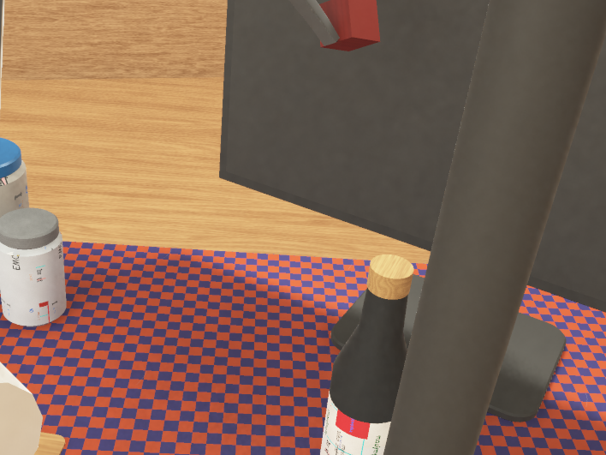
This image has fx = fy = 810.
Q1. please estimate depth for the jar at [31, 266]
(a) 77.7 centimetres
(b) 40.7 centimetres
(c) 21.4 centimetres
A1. (a) 77.7 centimetres

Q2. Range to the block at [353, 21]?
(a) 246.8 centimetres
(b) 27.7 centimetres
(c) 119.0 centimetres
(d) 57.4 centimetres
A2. (d) 57.4 centimetres

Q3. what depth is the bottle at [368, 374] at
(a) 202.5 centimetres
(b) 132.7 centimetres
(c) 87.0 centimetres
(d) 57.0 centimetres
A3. (d) 57.0 centimetres

